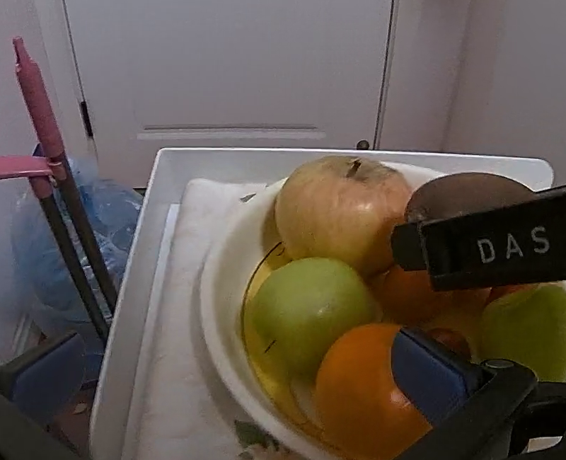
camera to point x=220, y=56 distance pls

Around 119.2 cm

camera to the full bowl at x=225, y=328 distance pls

Around 24.0 cm

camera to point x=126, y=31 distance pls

Around 112.9 cm

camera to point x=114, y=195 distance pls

Around 87.5 cm

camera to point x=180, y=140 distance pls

Around 136.0 cm

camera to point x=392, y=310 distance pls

Around 24.4 cm

